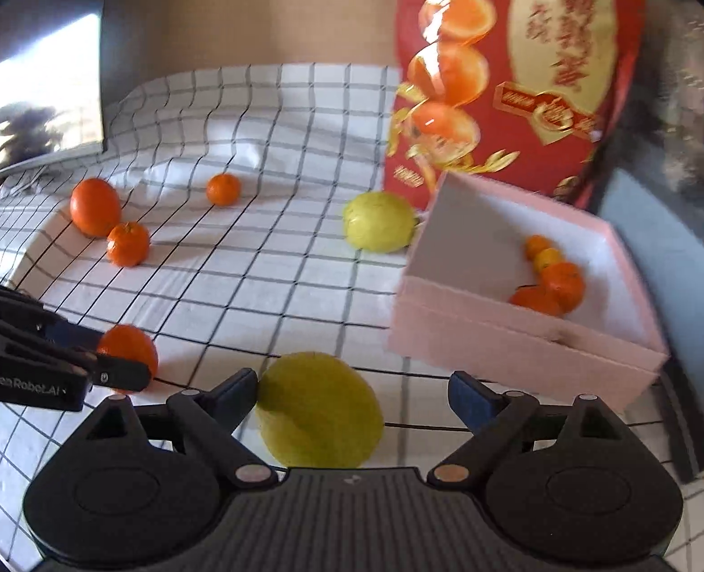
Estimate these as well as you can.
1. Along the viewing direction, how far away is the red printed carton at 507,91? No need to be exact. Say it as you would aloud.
Ten inches
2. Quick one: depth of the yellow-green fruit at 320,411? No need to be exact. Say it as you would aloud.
Four inches
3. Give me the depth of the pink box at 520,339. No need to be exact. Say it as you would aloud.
Seven inches
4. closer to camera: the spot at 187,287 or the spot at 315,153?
The spot at 187,287
